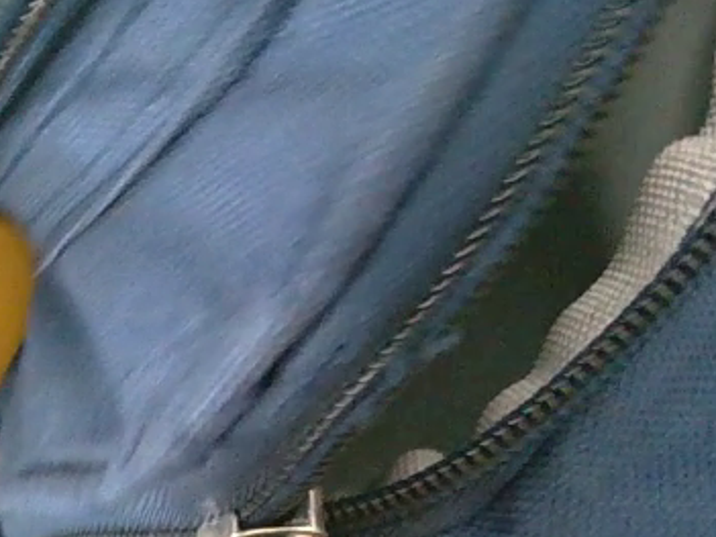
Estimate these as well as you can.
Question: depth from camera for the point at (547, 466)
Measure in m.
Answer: 0.090 m.

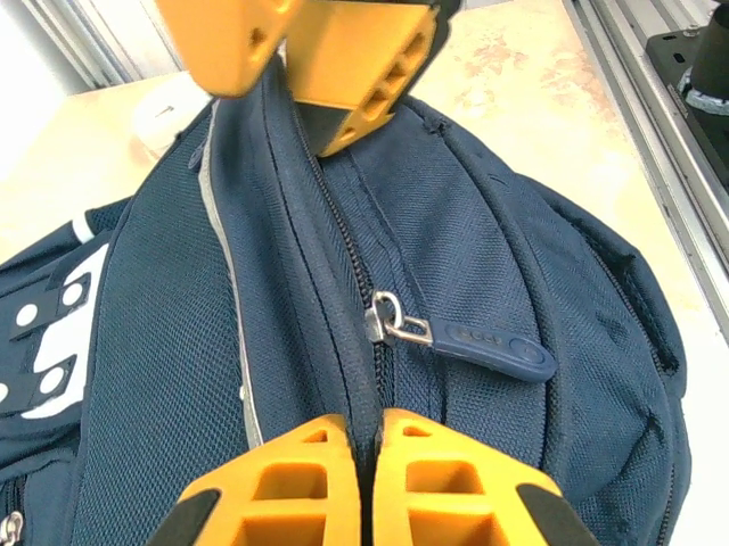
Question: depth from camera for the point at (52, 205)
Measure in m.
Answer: 0.502 m.

